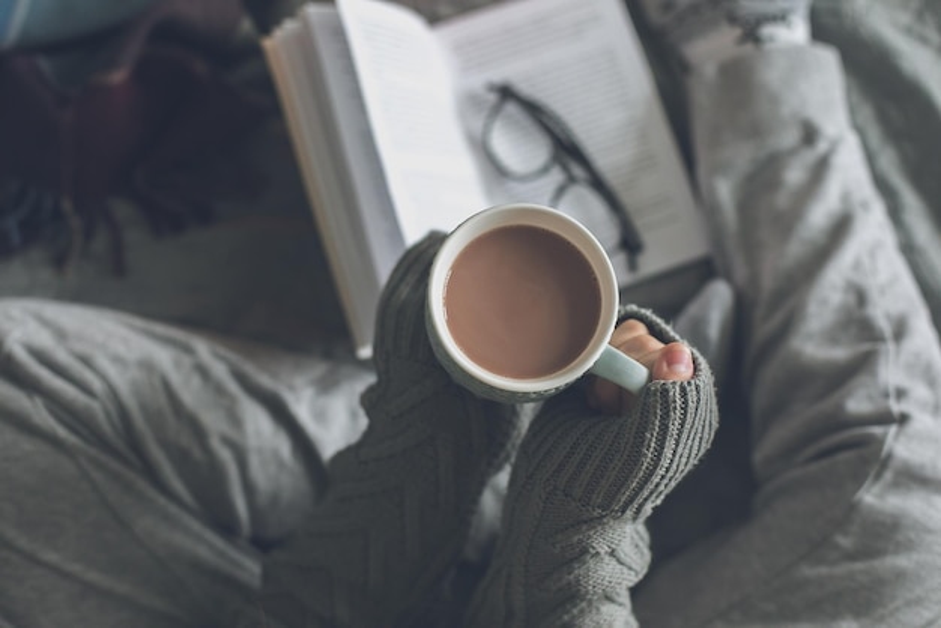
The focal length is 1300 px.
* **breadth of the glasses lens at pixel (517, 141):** 4.8 cm
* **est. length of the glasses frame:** 13.4 cm
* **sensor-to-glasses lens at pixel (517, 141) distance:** 79.5 cm
